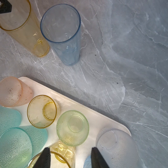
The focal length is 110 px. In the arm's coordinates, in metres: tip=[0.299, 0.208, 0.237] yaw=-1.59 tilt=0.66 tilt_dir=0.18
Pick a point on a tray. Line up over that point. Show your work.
Tray: pixel (96, 118)
Going straight down, the gripper lands at: (82, 124)
Offset right in the image ≈ 0.042 m
Offset up in the image ≈ 0.017 m
Image right, in the arm's axes = (cos(yaw), sin(yaw)) = (cos(-1.59), sin(-1.59)) = (-0.019, -1.000)
Image up, in the arm's axes = (-sin(yaw), cos(yaw)) = (1.000, -0.019)
Move = offset right × image right + offset up × image up = 0.042 × (-0.019, -1.000) + 0.017 × (1.000, -0.019) = (0.016, -0.042) m
Target = tip + move = (0.299, 0.208) + (0.016, -0.042) = (0.315, 0.166) m
Length of the move = √(0.016² + (-0.042)²) = 0.045 m
Lined up before the move (within 0.02 m)? 0.045 ≥ 0.02, so no
